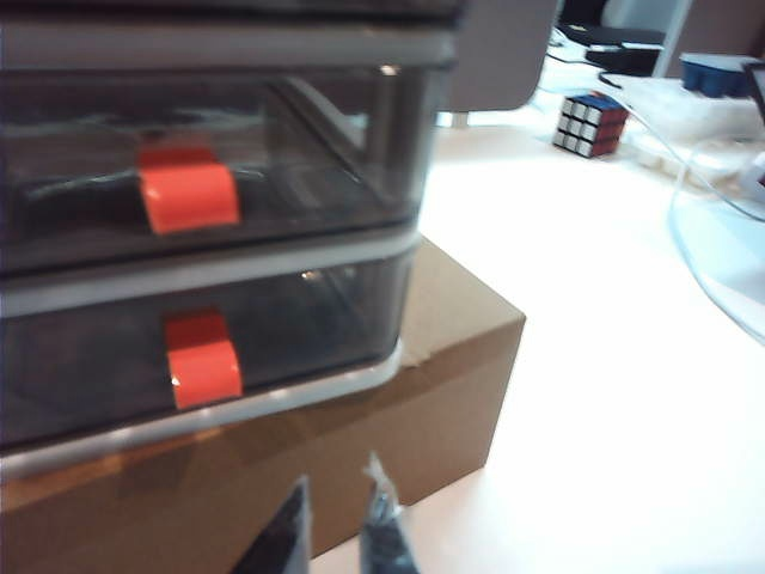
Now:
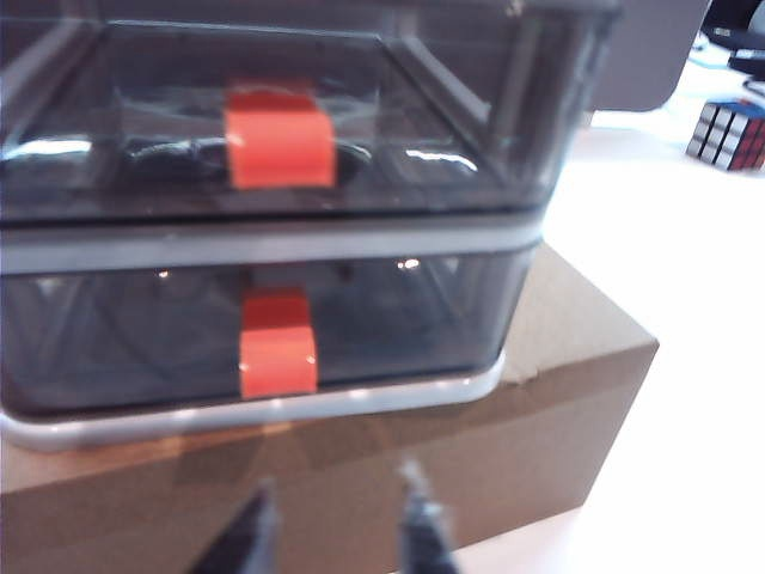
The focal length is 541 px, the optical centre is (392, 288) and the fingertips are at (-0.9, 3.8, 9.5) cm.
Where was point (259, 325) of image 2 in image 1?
[183, 345]
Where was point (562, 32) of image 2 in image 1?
[412, 81]
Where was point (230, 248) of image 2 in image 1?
[152, 281]
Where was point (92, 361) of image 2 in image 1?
[18, 397]
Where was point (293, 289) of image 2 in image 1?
[209, 309]
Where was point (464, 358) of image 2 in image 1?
[367, 350]
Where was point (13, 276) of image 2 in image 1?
out of view
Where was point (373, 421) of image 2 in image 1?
[294, 415]
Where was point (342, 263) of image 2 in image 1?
[252, 282]
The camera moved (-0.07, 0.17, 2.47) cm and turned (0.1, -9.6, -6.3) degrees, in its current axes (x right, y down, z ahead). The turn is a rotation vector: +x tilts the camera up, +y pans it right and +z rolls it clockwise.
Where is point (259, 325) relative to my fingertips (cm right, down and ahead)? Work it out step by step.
In image 1: (183, 345)
Lens distortion: small, but the shift is too small to rely on once the turn is undone
Depth ~ 12.5 cm
Right of the camera = (x - centre x) * depth / focal length = (259 - 392) * 12.5 / 541 = -3.1 cm
Down from the camera = (y - centre y) * depth / focal length = (325 - 288) * 12.5 / 541 = 0.9 cm
Offset = (right, down, depth) - fingertips = (-3.1, 0.9, 12.5) - (-0.9, 3.8, 9.5) = (-2.2, -2.9, 3.0) cm
Between the fingers? no
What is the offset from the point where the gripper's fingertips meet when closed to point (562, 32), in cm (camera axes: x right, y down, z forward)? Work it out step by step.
In image 1: (412, 81)
Lens distortion: small
With the camera's turn undone = (412, 81) rotated by (-0.1, 9.6, 6.3) degrees = (527, 86)
Parallax in y = 86 - 32 = 54 px
Pixels from centre = 86 - 288 = -202 px
Depth = (focal length * move down - pixels from centre * move ahead) / parallax = (541 * 0.17 - (-202) * 2.47) / 54 = (91.97 - (-498.94)) / 54 = 590.91 / 54 = 10.9 cm
Right of the camera = (x - centre x) * depth / focal length = (562 - 392) * 10.9 / 541 = 3.4 cm
Down from the camera = (y - centre y) * depth / focal length = (32 - 288) * 10.9 / 541 = -5.2 cm
Offset = (right, down, depth) - fingertips = (3.4, -5.2, 10.9) - (-0.9, 3.8, 9.5) = (4.3, -9.0, 1.4) cm
Between the fingers? no
